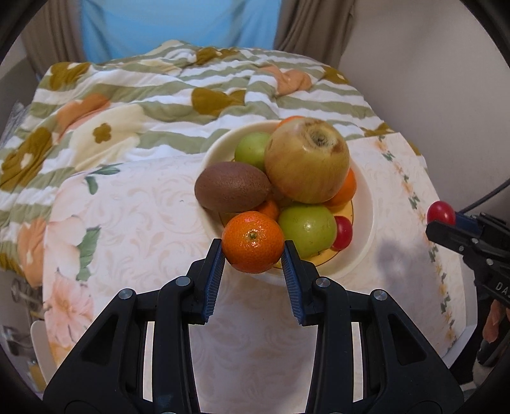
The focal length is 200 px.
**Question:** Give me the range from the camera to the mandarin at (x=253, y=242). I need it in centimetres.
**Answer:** approximately 10 centimetres

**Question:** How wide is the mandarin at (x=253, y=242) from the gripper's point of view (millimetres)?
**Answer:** approximately 35 millimetres

